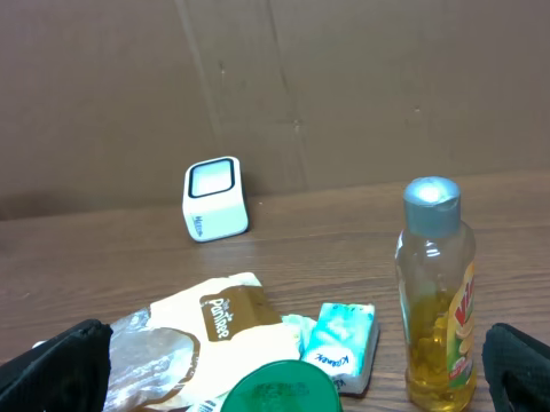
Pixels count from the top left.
Q: Where does the Kleenex pack at (340, 348) sit laterally compared with the fingertips, in cm? Tell me briefly.
A: Approximately 2.6cm right.
Q: Estimate depth: the Kleenex pack at (340, 348). In cm, please. Tell me briefly.
A: 29.0cm, roughly.
Q: in gripper-cam coordinates, is the Kleenex pack at (340, 348) an up move or a down move? Tell me briefly.
A: In the picture, down.
